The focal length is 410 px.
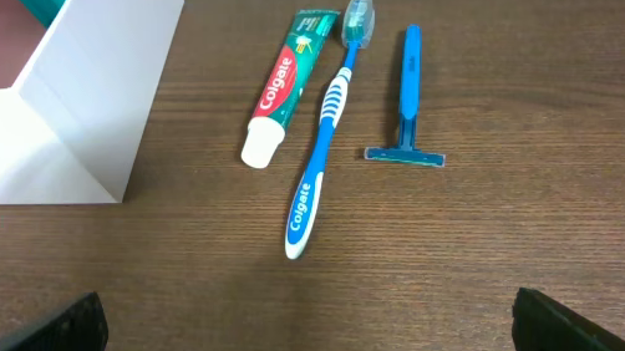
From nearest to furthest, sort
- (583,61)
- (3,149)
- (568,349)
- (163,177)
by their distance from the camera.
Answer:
(568,349), (3,149), (163,177), (583,61)

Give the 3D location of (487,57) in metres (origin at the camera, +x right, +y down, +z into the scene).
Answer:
(0.116, -0.078, 0.270)

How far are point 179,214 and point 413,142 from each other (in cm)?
13.7

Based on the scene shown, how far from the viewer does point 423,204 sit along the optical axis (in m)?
0.22

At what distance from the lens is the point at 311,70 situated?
264mm

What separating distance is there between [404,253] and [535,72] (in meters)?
0.15

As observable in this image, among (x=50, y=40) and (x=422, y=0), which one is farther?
(x=422, y=0)

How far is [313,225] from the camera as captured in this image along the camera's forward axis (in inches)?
8.45

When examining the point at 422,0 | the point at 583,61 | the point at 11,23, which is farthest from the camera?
the point at 11,23

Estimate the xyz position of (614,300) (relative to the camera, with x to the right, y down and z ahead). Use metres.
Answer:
(0.135, 0.056, 0.185)

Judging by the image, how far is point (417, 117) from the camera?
0.812 ft

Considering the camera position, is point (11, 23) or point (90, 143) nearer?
point (90, 143)

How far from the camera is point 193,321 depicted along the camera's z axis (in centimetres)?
19.2

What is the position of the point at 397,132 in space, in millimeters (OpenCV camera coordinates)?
(51, -26, 243)

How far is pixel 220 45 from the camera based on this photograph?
0.976 ft

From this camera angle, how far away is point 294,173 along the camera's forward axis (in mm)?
233

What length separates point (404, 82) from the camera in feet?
0.80

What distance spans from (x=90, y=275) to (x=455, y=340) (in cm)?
18.2

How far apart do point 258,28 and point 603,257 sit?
259 mm

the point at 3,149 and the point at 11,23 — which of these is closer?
the point at 3,149

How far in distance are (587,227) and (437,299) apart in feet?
0.28

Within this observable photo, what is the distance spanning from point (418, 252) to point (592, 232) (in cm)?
8.5

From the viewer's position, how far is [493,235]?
20.4 cm
